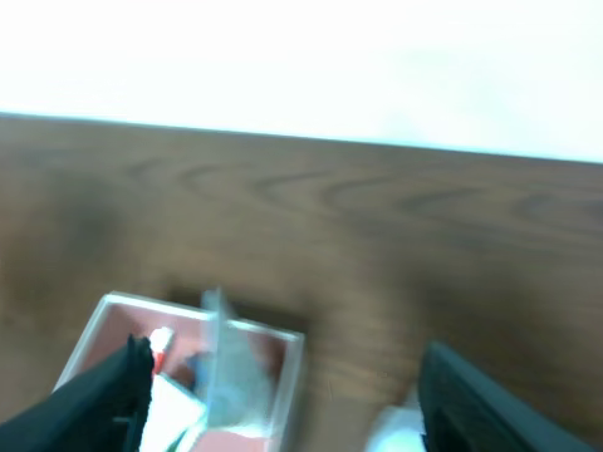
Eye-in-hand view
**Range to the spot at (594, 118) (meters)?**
About 0.501m.

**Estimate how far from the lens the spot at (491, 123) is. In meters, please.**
Roughly 0.537m from the viewpoint.

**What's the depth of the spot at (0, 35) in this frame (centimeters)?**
About 58.2cm.

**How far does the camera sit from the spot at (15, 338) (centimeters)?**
That's 46.1cm.

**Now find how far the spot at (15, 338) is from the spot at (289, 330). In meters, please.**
~0.323m

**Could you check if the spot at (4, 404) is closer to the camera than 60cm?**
Yes.

